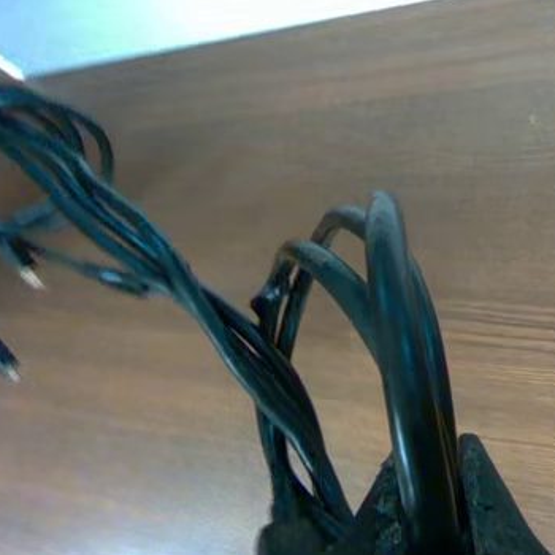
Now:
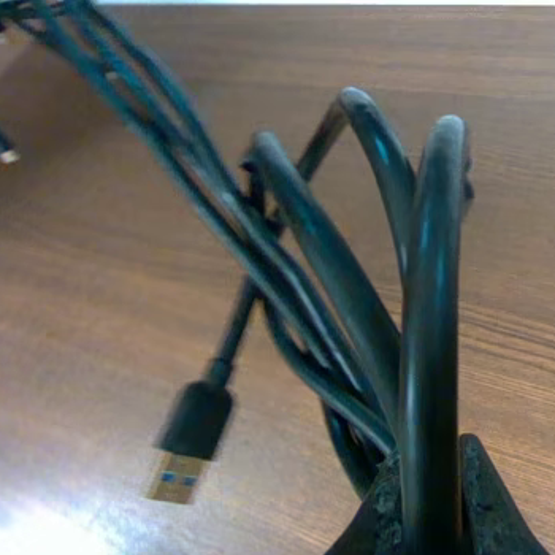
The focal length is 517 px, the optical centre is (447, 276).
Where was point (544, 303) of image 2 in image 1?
[532, 285]
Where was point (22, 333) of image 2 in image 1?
[33, 407]
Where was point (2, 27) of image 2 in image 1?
moved
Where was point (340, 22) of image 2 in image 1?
[289, 45]
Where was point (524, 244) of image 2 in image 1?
[502, 231]
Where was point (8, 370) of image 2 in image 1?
[25, 445]
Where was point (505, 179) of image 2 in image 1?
[473, 170]
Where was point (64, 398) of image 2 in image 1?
[82, 463]
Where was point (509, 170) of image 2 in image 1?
[477, 159]
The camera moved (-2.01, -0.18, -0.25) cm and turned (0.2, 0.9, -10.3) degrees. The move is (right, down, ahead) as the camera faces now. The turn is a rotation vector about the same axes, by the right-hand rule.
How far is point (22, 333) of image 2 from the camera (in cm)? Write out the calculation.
In image 1: (33, 407)
Lens distortion: too large to triangulate
Depth ≈ 53.8 cm
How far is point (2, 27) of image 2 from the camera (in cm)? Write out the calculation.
In image 1: it moved, so can't triangulate
Depth ≈ 27.8 cm
